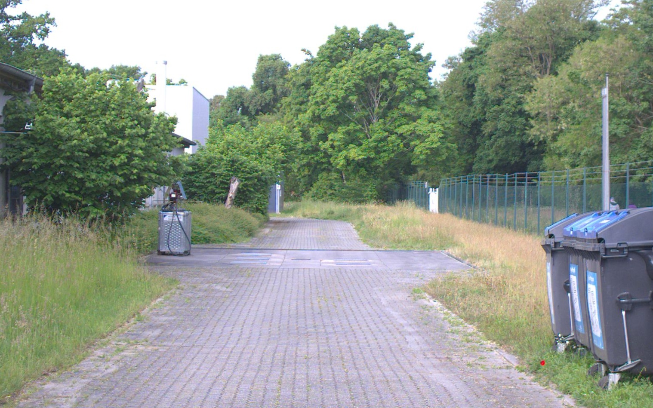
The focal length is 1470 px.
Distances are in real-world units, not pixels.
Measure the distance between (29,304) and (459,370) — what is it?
4.79 metres

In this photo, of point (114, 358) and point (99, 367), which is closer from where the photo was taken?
point (99, 367)

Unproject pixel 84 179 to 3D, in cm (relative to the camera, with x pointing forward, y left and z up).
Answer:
(3082, 506, 51)

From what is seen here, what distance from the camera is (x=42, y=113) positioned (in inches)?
1273

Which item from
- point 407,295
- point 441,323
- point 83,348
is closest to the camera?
point 83,348

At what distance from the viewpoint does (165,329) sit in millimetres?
17957

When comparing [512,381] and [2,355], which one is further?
[512,381]

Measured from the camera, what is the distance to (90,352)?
47.0ft

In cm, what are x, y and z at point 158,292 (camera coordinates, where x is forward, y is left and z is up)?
(2300, 262, -137)

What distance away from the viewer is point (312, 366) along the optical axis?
14204 mm

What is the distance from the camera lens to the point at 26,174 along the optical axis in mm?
31561

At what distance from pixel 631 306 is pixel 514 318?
7.45m

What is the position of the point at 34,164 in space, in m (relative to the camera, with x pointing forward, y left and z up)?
(31.14, 6.16, 0.82)

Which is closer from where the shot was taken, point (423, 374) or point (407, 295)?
point (423, 374)

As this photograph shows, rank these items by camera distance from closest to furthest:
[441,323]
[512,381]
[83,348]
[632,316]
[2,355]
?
[632,316], [2,355], [512,381], [83,348], [441,323]

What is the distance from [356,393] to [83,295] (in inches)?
249

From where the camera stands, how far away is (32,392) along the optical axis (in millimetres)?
11624

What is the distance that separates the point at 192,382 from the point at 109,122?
62.6 ft

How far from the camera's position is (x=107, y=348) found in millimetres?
15356

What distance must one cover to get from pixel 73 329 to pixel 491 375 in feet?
14.5

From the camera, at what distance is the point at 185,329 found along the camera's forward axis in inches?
708

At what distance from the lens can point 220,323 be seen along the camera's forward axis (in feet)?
61.9

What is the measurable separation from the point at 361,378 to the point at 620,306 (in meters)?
2.86
